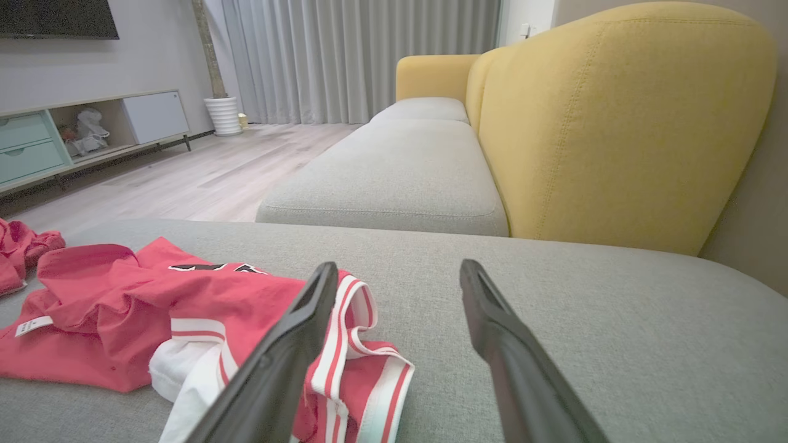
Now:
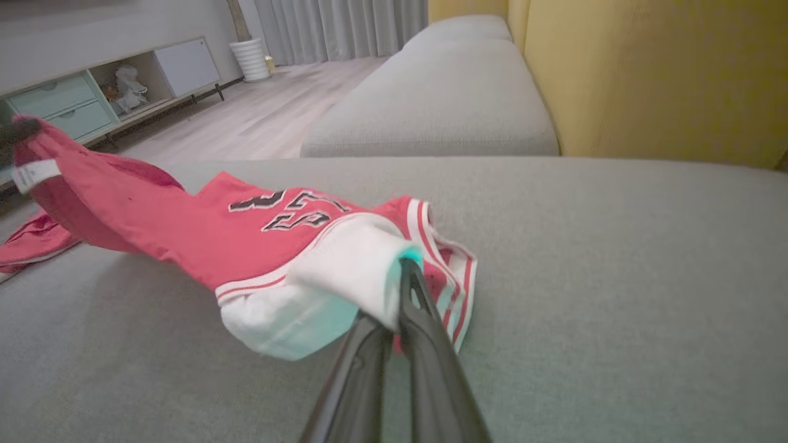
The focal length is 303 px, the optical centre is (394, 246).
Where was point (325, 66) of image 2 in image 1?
[298, 127]
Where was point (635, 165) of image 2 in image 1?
[575, 251]
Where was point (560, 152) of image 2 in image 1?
[509, 230]
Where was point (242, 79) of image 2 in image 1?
[213, 132]
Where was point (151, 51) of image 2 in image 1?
[120, 99]
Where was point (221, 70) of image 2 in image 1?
[192, 122]
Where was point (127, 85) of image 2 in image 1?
[88, 128]
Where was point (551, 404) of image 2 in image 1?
out of view
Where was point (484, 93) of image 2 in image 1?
[440, 170]
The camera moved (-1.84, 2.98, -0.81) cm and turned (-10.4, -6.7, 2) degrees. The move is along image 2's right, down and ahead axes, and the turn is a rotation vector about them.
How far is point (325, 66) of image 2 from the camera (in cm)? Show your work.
Match in image 1: (298, 127)
Lens distortion: small
Corrected for the turn = (298, 127) rotated by (10.4, 6.7, -2) degrees = (324, 66)
Parallax in x = 324 - 325 = -1 px, too small to triangulate
Depth by eye ≈ 343.4 cm
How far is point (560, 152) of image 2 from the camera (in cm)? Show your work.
Match in image 1: (509, 230)
Lens distortion: small
Corrected for the turn = (509, 230) rotated by (10.4, 6.7, -2) degrees = (554, 166)
Parallax in y = 166 - 152 = 14 px
Pixels from centre = 166 - 246 = -80 px
Depth = (focal length * move down - pixels from centre * move ahead) / parallax = (303 * 2.98 - (-80) * (-0.81)) / 14 = (902.94 - 64.8) / 14 = 838.14 / 14 = 59.9 cm
